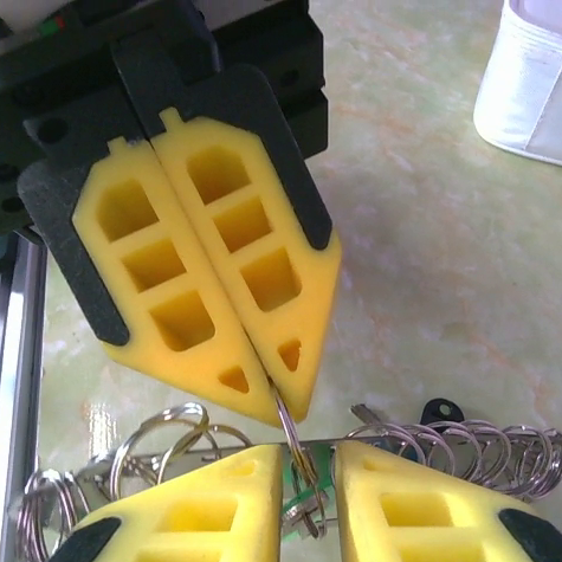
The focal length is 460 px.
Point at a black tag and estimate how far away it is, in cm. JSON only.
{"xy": [435, 412], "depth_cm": 24.4}
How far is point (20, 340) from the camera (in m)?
0.280
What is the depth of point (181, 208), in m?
0.090
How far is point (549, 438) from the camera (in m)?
0.227
